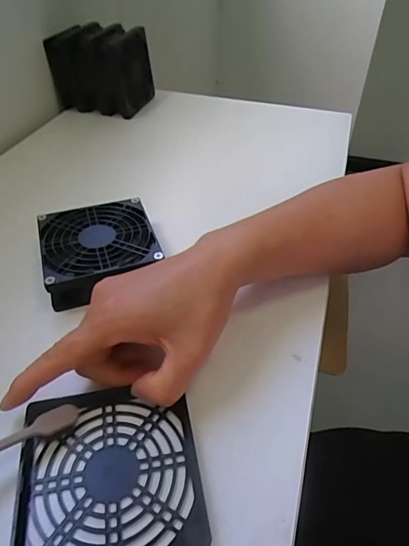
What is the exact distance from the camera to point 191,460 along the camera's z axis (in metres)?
0.245

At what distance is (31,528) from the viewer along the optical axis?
0.218m

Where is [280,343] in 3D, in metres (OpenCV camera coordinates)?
(0.056, 0.052, 0.308)

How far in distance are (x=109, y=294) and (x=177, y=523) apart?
0.425 ft

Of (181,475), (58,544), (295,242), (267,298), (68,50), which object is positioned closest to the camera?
(58,544)

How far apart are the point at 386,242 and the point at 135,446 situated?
242mm

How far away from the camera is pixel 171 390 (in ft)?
0.803

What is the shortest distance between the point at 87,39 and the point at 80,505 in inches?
20.36

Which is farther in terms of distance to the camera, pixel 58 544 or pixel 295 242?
pixel 295 242

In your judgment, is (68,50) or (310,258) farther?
(68,50)

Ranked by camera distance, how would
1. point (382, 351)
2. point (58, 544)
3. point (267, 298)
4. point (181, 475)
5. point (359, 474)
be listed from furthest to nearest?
point (382, 351)
point (359, 474)
point (267, 298)
point (181, 475)
point (58, 544)

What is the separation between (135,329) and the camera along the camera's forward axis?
242 mm

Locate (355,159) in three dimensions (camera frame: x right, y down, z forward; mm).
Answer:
(574, -431, 1580)

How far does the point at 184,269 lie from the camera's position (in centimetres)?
26.3

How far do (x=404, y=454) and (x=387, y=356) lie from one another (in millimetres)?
418

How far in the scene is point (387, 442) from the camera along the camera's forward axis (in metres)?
0.485

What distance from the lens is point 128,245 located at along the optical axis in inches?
13.30

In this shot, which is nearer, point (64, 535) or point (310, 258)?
point (64, 535)

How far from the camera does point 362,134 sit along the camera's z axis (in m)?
1.528

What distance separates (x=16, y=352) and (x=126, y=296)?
1.293ft

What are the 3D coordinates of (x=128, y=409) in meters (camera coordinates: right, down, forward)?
(-0.048, 0.087, 0.267)

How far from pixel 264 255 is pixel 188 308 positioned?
7.3 cm

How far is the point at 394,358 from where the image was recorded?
85.9 centimetres
